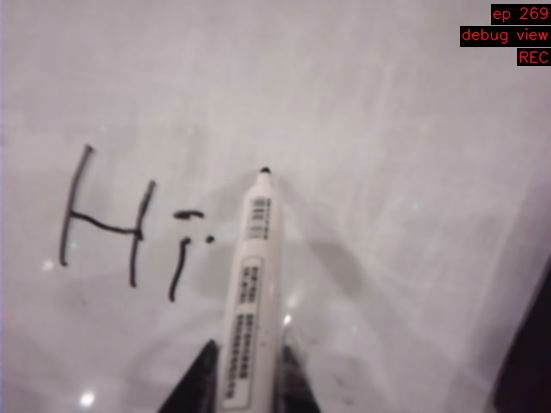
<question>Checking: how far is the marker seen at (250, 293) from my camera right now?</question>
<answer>10.7 cm</answer>
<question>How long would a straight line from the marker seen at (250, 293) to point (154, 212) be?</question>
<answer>11.9 cm</answer>
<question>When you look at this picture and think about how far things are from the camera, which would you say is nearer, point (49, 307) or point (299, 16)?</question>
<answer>point (299, 16)</answer>
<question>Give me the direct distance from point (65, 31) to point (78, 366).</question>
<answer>19.9 cm</answer>
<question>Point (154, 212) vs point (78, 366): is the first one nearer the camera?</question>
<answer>yes</answer>
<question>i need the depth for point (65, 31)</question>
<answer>18.8 cm</answer>
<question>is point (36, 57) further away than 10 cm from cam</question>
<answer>yes</answer>
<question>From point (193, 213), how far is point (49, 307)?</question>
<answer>11.8 cm</answer>
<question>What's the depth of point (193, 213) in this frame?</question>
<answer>20.5 cm</answer>
